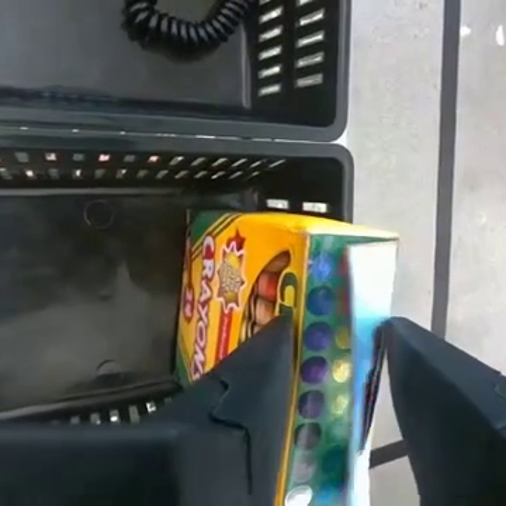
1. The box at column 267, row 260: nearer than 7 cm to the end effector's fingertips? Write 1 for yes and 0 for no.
1
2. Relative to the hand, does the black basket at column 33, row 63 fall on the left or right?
left
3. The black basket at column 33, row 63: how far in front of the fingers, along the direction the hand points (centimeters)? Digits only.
7.3
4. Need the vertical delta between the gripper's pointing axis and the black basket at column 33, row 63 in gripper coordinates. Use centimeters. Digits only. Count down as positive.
-6.3
